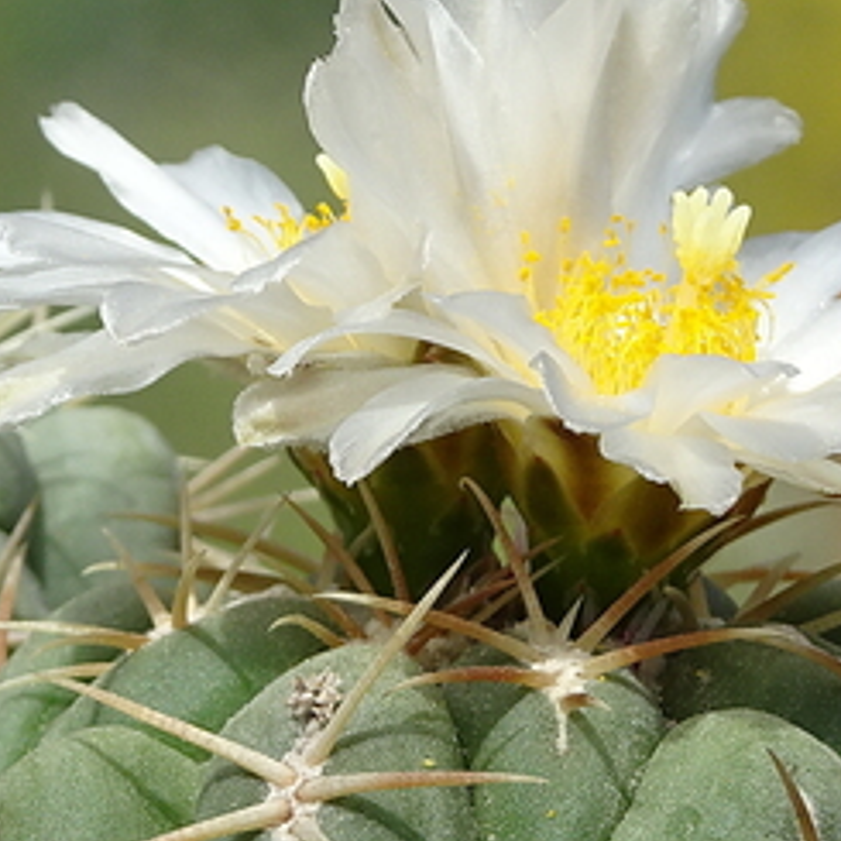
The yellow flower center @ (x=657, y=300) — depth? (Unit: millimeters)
roughly 198 mm

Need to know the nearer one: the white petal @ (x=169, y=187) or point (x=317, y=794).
point (x=317, y=794)

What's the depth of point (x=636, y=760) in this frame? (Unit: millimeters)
roughly 183 mm

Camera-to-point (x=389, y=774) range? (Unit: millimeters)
roughly 179 mm

